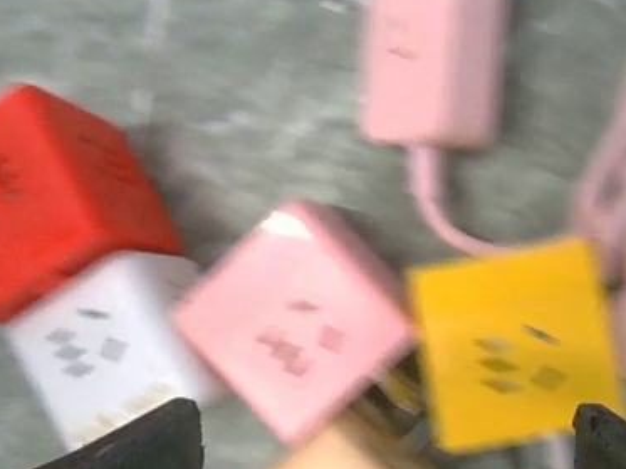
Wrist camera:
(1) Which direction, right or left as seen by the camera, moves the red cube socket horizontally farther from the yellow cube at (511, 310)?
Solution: left
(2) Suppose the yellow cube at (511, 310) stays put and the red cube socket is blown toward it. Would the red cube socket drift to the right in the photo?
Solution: yes
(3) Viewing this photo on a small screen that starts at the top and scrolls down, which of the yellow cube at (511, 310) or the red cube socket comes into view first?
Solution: the red cube socket
